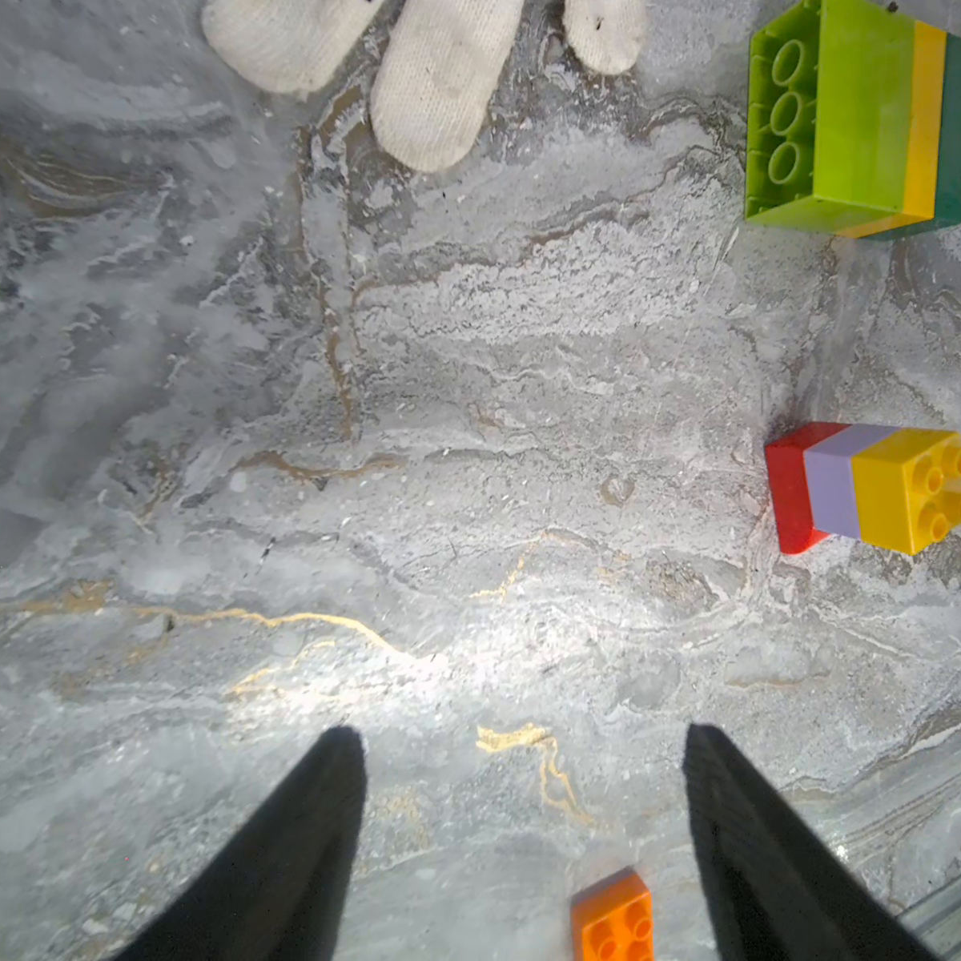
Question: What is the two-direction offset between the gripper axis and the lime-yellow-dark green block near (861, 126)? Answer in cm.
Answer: Shift 11.9 centimetres to the right and 10.0 centimetres up.

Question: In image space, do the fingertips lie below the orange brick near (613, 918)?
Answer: No.

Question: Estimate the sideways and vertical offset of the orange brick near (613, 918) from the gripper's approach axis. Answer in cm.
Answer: To line the gripper up with the orange brick near (613, 918) in its own frame, it should move 3.3 centimetres to the right and 15.6 centimetres down.

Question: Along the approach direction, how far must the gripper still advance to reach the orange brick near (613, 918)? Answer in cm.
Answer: Approx. 4.8 centimetres.

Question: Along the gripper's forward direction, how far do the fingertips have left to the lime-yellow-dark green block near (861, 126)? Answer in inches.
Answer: Approximately 6.2 inches.

